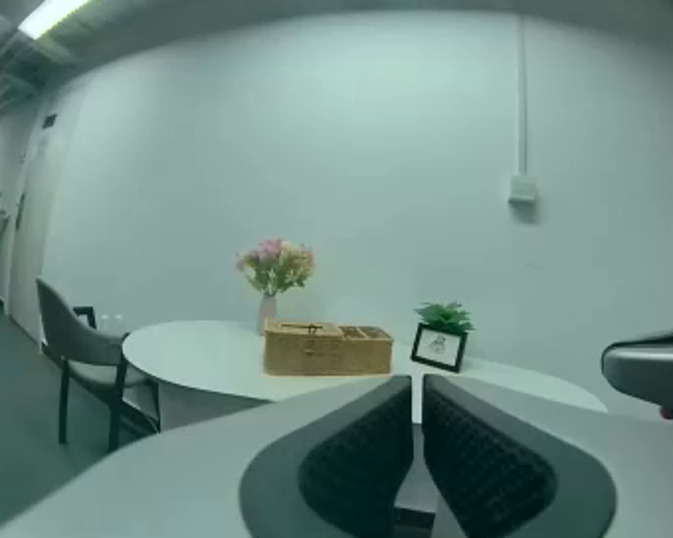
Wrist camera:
Is it more than 46 inches from the camera to the box at (323, 349)?
1. Yes 2. No

2

The spot at pixel (303, 14) closer than the white oval table at (202, 360)?
1. Yes 2. No

2

depth of the spot at pixel (551, 22)
1. 34.5 inches 2. 17.9 inches

1

Tell me the distance from the viewpoint to the spot at pixel (466, 234).
1. 183.6 inches 2. 85.4 inches 3. 18.5 inches 4. 39.7 inches

4

What is the distance between the white oval table at (202, 360) and the box at (323, 349), measured point to point?
1. 11.3 inches 2. 24.1 inches

1

closest to cam between the spot at pixel (355, 93) and the spot at pixel (527, 376)?
1. the spot at pixel (355, 93) 2. the spot at pixel (527, 376)

2

Depth of the spot at pixel (636, 40) from the viewer?
1. 3.4 inches 2. 28.0 inches 3. 6.9 inches 4. 13.9 inches

2

Say the depth of the spot at pixel (588, 44).
1. 32.0 inches 2. 61.3 inches

1

